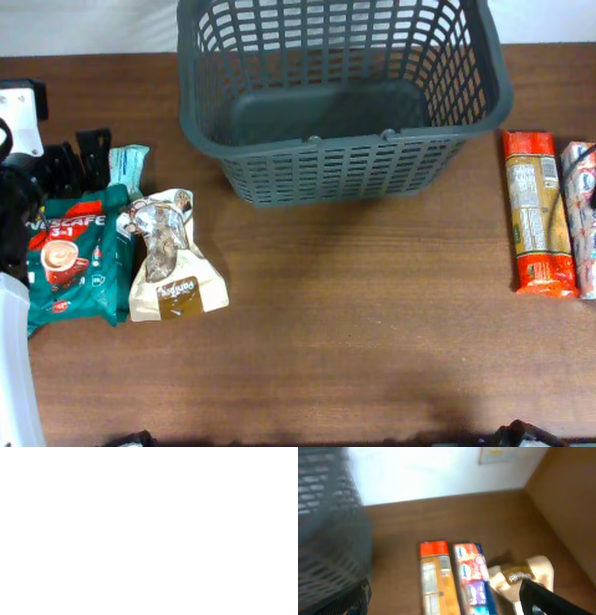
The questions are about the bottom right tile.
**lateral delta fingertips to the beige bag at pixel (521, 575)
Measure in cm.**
right 18.9

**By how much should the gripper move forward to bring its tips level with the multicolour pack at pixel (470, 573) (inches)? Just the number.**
8.6

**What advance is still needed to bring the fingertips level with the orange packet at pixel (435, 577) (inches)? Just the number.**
9.1

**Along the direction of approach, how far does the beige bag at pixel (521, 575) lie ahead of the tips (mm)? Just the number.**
226

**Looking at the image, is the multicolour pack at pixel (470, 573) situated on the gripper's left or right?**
right

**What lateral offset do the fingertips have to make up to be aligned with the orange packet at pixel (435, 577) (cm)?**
left 2.7

